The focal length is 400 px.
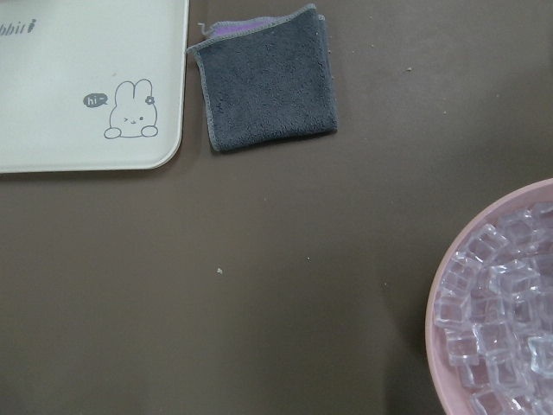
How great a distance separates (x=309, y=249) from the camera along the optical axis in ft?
1.188

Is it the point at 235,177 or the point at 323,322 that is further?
the point at 235,177

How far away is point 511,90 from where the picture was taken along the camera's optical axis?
0.351m

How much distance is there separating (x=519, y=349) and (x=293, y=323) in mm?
173

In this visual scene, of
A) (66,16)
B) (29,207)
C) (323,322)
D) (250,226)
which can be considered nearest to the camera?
(323,322)

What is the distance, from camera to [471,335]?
0.282 m

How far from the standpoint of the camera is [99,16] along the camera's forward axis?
44.1cm

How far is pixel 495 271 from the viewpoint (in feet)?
0.926

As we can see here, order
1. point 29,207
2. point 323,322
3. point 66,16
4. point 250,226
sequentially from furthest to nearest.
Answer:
point 66,16 > point 29,207 > point 250,226 > point 323,322

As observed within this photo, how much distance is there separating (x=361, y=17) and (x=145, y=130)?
0.241 meters

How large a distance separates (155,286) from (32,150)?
0.206 m

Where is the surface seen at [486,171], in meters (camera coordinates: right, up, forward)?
(0.180, 0.030, 0.345)

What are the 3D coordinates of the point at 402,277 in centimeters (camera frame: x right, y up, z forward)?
(10.7, -6.1, 34.4)

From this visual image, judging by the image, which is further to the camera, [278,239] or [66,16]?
[66,16]

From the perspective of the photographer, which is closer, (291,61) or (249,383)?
(249,383)

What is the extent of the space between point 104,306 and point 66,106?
21.8 centimetres

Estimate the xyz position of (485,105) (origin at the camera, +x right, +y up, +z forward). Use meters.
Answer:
(0.184, 0.090, 0.353)

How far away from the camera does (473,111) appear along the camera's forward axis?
0.354 metres

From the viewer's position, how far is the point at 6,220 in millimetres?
424

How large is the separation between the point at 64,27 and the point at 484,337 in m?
0.513

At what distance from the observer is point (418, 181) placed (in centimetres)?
35.4

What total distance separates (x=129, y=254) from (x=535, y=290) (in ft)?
1.137

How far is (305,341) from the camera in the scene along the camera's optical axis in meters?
0.350
